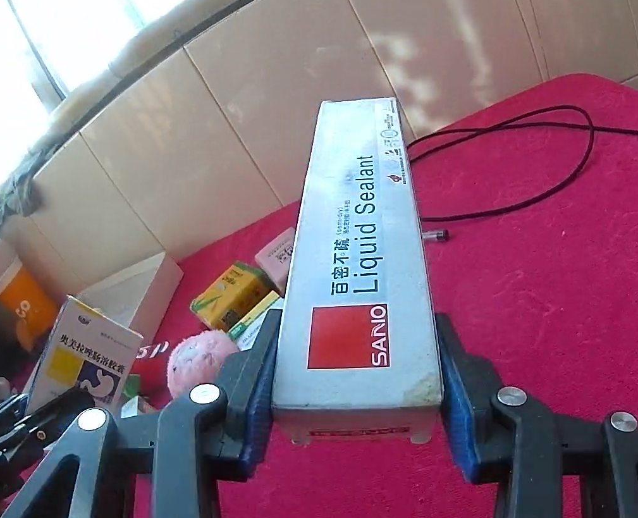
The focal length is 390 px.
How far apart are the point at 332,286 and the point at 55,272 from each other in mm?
682

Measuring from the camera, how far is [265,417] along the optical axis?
0.287 ft

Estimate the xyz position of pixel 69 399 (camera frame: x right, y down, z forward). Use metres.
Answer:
(-0.136, 0.078, 0.170)

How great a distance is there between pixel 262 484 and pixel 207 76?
1.400 feet

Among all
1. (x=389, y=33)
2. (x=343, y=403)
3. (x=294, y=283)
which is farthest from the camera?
(x=389, y=33)

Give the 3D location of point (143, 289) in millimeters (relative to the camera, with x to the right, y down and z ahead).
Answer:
(-269, 50, 553)

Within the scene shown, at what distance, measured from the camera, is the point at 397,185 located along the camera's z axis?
0.468 feet

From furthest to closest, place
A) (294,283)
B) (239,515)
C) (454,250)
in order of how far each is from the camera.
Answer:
(454,250)
(239,515)
(294,283)

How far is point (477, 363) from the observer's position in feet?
0.289

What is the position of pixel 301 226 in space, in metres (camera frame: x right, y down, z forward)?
(-0.006, -0.011, 0.135)

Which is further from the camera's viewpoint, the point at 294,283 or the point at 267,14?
the point at 267,14

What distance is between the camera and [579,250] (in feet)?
0.720

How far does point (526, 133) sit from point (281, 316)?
1.161 feet

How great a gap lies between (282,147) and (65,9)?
19.98 inches

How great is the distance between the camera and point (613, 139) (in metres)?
0.265

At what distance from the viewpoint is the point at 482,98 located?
17.05 inches

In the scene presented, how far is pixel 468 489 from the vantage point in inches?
6.26

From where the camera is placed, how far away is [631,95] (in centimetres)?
28.5

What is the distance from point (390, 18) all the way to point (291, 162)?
21.9 centimetres

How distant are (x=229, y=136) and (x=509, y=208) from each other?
343 millimetres

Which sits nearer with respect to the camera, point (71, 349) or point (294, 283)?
point (294, 283)

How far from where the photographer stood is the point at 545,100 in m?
0.373

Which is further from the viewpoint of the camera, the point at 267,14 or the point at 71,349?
the point at 267,14
